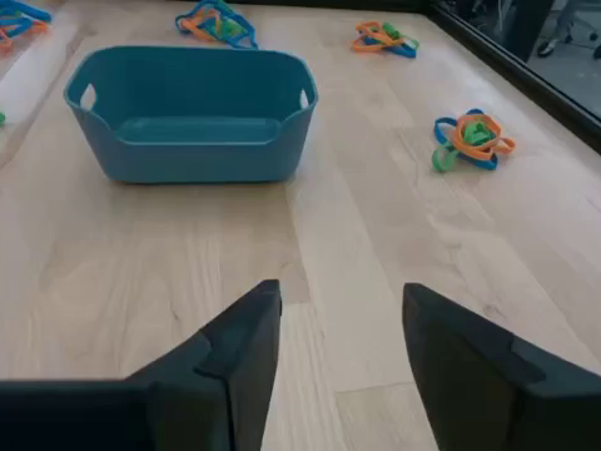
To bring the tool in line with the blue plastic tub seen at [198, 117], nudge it left.
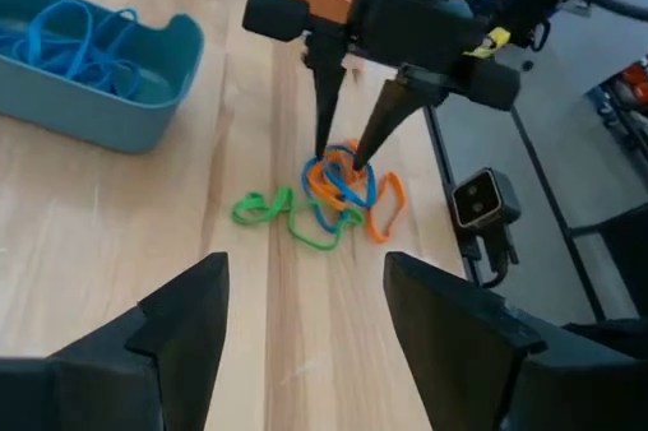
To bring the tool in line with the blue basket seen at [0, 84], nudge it left.
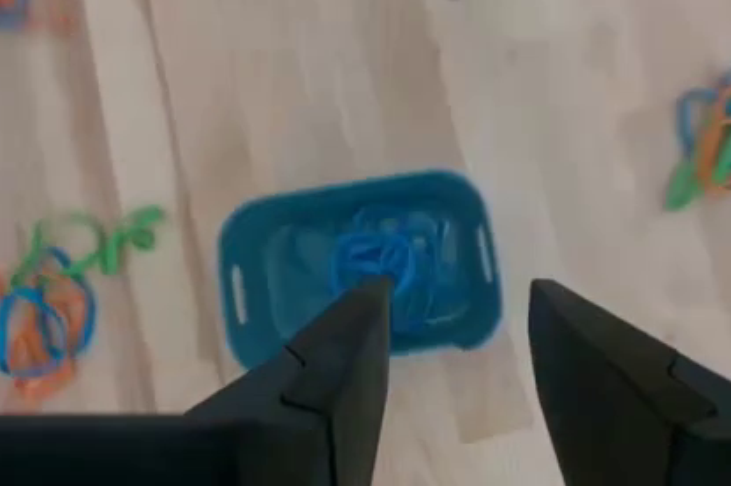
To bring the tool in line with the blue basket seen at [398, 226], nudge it left.
